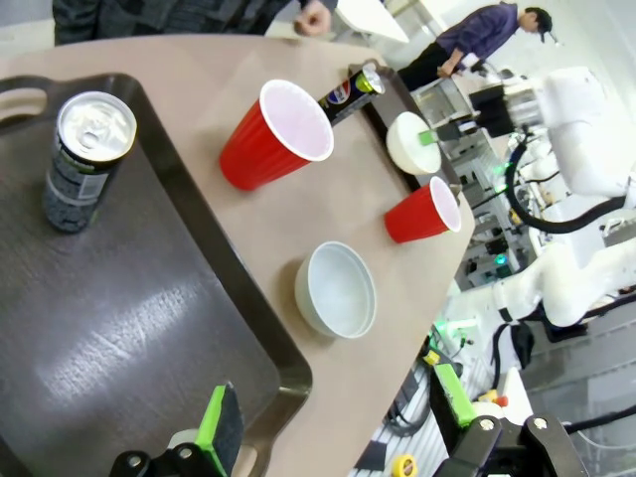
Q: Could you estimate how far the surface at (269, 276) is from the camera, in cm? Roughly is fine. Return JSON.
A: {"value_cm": 39}
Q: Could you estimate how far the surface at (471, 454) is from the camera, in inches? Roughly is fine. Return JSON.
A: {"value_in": 3}
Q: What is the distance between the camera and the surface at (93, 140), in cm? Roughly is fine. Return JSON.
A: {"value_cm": 17}
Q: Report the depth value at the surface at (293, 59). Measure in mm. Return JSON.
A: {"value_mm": 588}
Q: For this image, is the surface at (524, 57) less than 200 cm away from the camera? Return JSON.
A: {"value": false}
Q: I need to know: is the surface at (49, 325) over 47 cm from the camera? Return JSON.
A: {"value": false}
